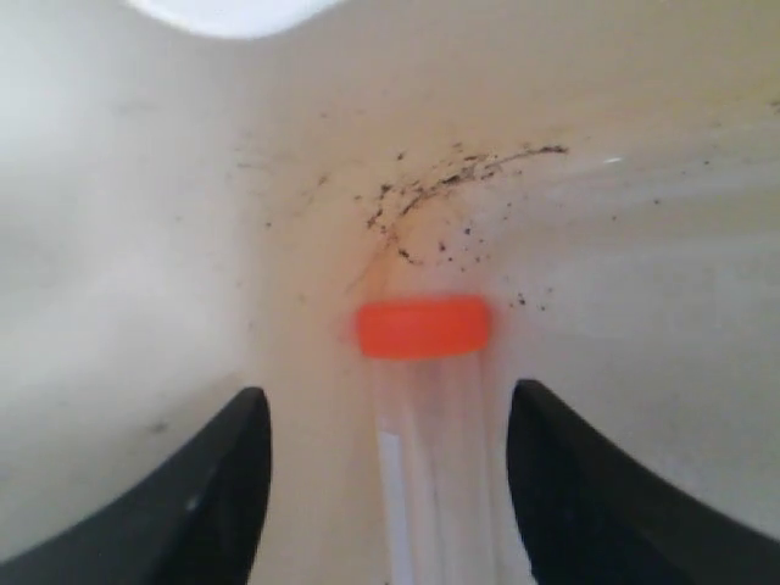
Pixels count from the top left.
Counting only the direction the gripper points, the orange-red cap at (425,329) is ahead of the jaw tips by 36 mm.
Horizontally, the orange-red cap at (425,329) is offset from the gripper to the right.
